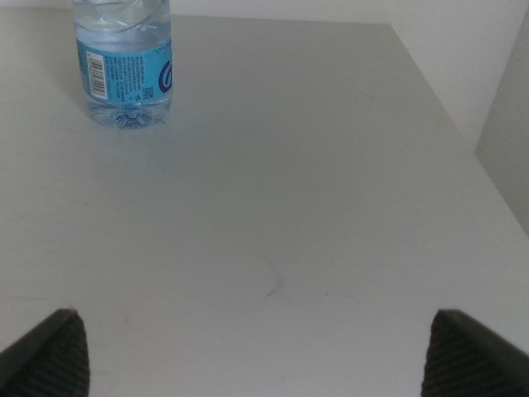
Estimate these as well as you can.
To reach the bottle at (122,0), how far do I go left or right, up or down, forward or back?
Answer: 7.7 centimeters left, then 6.8 centimeters up, then 28.6 centimeters forward
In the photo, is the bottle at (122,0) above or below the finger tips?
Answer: above
